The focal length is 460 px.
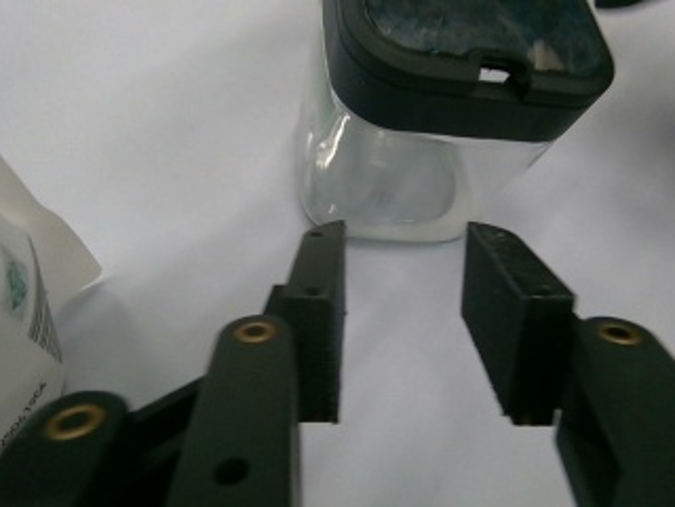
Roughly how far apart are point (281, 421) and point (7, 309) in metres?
0.066

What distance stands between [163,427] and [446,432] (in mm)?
107

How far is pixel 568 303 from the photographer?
73 millimetres

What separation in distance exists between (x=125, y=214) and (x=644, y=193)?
0.235m

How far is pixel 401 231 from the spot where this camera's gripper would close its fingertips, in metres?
0.068

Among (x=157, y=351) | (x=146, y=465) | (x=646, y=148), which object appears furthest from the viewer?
(x=646, y=148)

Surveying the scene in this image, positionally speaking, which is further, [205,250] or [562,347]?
[205,250]

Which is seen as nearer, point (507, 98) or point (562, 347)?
point (562, 347)

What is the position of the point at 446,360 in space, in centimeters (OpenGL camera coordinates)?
(3.9, -3.8, -16.2)

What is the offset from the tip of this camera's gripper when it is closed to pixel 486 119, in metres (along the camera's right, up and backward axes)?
(0.023, 0.037, -0.006)

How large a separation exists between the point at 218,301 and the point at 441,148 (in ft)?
0.291

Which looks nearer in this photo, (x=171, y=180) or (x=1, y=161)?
(x=1, y=161)

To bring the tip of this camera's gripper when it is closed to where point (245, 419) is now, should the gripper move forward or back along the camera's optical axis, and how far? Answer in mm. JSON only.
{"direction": "back", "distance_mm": 54}

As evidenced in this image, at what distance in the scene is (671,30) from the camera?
0.296 metres

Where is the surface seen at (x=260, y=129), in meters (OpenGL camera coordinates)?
(-0.032, 0.051, -0.192)

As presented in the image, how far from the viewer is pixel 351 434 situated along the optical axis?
0.145 meters

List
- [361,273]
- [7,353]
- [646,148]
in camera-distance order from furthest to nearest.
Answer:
[646,148] → [361,273] → [7,353]

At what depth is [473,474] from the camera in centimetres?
14.6

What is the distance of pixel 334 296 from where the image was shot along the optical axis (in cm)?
7.9

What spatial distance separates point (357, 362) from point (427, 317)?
3.2cm

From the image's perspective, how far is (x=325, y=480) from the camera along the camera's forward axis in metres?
0.138

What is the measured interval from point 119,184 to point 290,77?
0.291 feet

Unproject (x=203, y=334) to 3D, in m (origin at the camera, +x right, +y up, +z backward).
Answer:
(-0.043, -0.026, -0.151)

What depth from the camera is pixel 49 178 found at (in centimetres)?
16.5

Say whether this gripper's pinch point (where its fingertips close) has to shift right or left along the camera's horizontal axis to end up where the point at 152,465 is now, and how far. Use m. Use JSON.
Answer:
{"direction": "left", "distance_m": 0.041}

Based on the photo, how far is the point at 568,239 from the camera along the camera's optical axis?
0.198 metres

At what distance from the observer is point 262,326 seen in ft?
0.248
